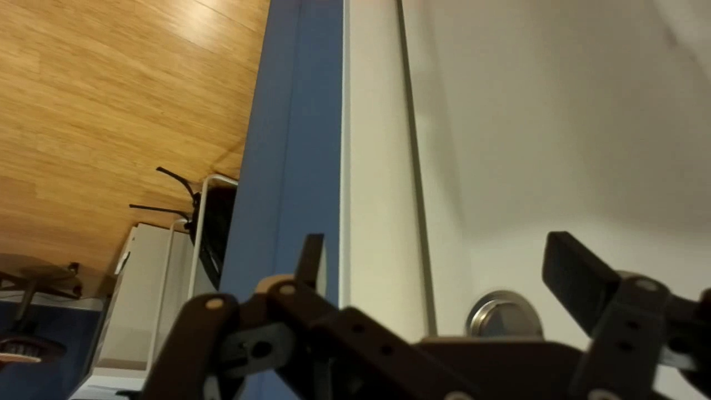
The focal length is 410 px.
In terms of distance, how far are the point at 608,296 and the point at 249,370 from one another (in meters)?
0.107

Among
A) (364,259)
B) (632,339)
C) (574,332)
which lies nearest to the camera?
(632,339)

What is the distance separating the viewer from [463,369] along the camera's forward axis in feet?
0.284

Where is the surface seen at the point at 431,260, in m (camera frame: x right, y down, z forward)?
(0.065, 0.052, 0.359)

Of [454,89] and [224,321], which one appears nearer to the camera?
[224,321]

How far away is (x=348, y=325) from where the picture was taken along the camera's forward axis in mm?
92

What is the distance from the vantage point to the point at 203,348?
91 millimetres

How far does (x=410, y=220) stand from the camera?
0.398 metres

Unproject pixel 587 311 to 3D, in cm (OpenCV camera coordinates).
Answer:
(7.4, 3.5, 13.1)

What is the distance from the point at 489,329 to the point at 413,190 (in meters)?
0.166

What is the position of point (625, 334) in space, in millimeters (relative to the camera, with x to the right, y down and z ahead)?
(58, 29, 88)

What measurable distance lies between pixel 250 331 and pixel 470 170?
28.0 centimetres

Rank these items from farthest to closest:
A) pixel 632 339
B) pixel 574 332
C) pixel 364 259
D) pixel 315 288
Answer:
pixel 364 259 → pixel 574 332 → pixel 315 288 → pixel 632 339

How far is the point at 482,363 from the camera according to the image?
8.9 centimetres

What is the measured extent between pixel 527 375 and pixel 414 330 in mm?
268

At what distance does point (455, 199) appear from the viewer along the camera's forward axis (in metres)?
0.359

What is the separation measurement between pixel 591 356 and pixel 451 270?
0.262m

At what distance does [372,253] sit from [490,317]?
113 millimetres

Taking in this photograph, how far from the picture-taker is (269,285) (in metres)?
0.118

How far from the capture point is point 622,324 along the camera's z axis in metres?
0.092

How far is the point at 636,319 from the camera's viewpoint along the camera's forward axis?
9.3 cm

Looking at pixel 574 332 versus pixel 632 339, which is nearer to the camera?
pixel 632 339

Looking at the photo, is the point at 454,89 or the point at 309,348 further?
the point at 454,89
